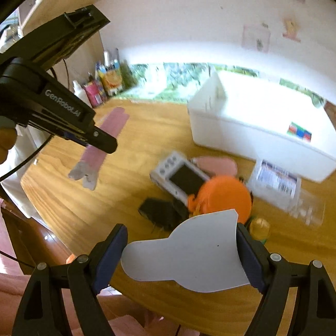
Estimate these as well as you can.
Of pixel column 252, row 201 and pixel column 51, row 149, which lies nearer to the camera? Answer in a sentence.
The closer one is pixel column 252, row 201.
Who's farther from the camera here, the white handheld console at column 181, row 175 or pixel column 114, row 85? Answer in a sentence.
Pixel column 114, row 85 is deeper.
From where the camera stands, is pixel column 256, row 69 or pixel column 209, row 240 closer? Answer in a sentence.
The closer one is pixel column 209, row 240.
What's the camera's distance to pixel column 217, row 134? In m, please. Answer in a sentence.
The depth is 0.262m.
